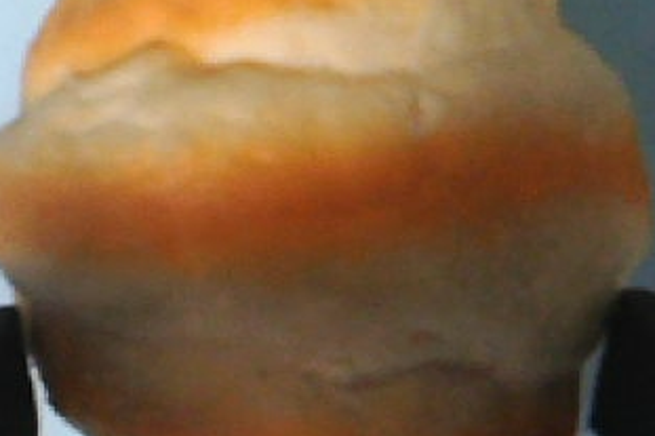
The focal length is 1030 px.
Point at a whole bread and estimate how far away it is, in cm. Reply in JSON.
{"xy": [310, 203], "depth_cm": 10.5}
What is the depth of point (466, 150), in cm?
10.8
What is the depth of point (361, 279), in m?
0.105
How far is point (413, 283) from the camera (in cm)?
10.6
